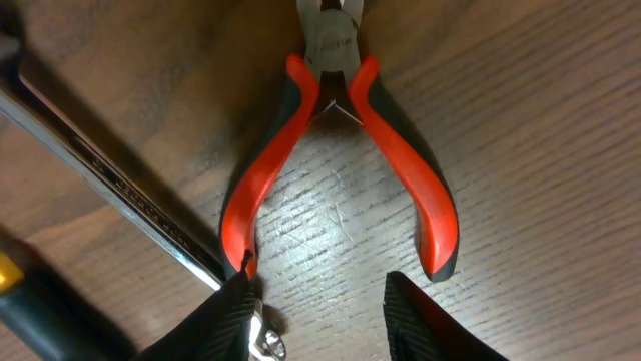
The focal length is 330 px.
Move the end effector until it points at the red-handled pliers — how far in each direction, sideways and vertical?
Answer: The offset is 0.1 inches to the right and 2.9 inches up.
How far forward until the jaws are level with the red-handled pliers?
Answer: 0.8 inches from the fingertips.
